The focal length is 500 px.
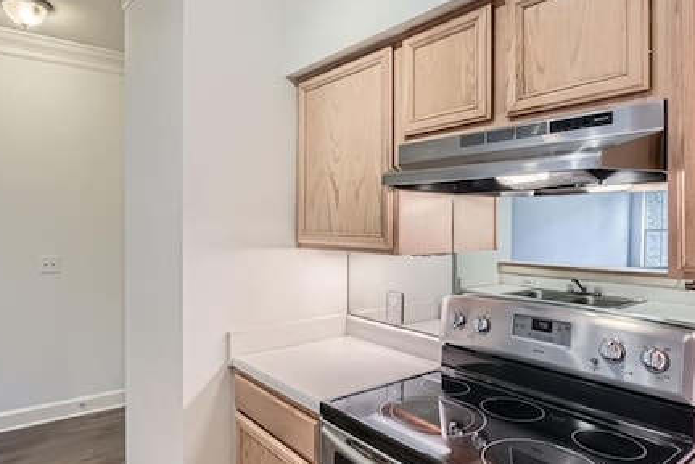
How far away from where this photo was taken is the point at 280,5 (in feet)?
6.90

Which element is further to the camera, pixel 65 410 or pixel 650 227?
pixel 65 410

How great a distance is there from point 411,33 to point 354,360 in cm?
123

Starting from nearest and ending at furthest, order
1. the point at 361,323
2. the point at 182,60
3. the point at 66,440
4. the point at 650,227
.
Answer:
the point at 650,227, the point at 182,60, the point at 361,323, the point at 66,440

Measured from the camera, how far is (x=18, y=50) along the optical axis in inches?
125

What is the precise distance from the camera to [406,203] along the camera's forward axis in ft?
5.79

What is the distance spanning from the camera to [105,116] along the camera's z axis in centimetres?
358

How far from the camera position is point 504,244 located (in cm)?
181

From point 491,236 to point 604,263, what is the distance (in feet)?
1.32

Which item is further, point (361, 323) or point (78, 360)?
point (78, 360)

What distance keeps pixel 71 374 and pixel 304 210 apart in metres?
2.52

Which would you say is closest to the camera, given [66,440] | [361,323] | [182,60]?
[182,60]

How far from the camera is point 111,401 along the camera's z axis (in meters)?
3.66

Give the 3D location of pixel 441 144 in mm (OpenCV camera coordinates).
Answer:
(274, -261, 1477)

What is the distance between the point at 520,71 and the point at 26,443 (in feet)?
11.5

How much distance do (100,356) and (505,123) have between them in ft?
11.2

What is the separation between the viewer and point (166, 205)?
2.00m

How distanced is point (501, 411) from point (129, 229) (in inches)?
73.9

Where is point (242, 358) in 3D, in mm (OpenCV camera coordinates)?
(-423, 500, 1967)

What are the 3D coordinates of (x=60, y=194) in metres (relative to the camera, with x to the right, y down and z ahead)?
(-2.06, -0.27, 3.40)

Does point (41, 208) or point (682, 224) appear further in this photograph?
point (41, 208)

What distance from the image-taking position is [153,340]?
2160 millimetres

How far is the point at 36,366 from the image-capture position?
3348mm
